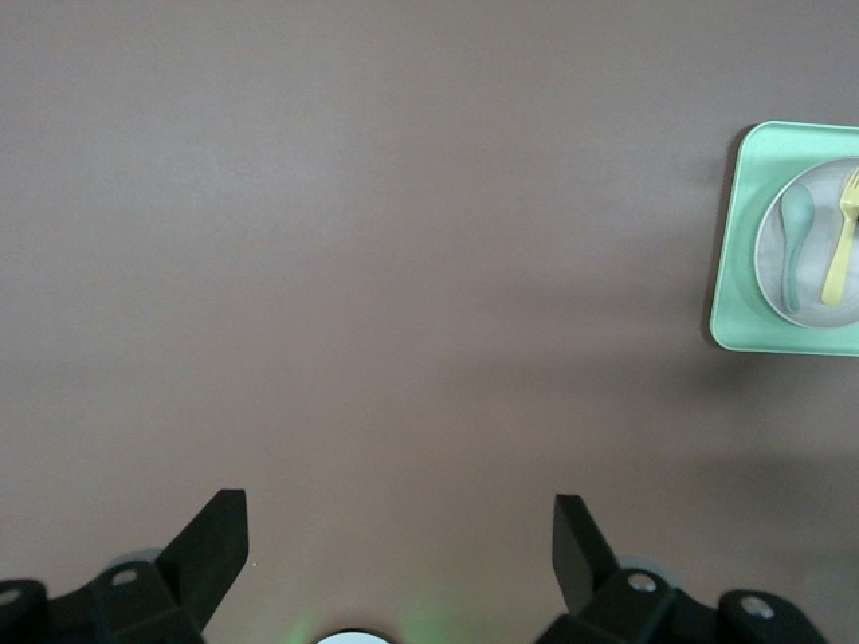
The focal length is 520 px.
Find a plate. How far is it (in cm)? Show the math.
Location: (824, 180)
Edge pixels: (806, 171), (806, 326)
Span in the image = 326 - 171 = 155 px
Actual span ≈ 18.3 cm
Depth = focal length * actual span / span in the image = 520 * 18.3 / 155 = 61.4 cm
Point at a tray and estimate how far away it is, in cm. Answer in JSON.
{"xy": [780, 150], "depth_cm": 59.1}
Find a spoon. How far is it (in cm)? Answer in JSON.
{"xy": [797, 204], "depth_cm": 59.8}
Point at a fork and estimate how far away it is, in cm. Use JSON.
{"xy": [834, 287], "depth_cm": 62.0}
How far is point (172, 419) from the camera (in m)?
0.616
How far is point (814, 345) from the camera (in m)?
0.638
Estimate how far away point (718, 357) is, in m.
0.640
